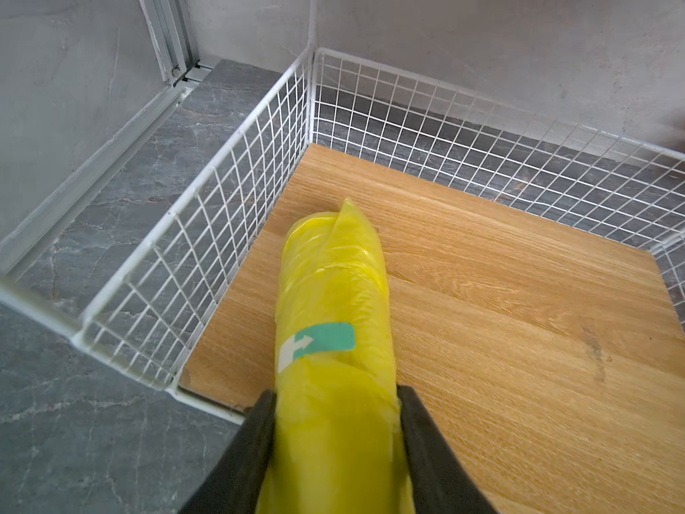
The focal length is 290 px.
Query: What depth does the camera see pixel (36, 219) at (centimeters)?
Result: Around 23.6 centimeters.
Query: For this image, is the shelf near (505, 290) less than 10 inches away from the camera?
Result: Yes.
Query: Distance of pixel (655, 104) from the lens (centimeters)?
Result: Around 30.7 centimeters.
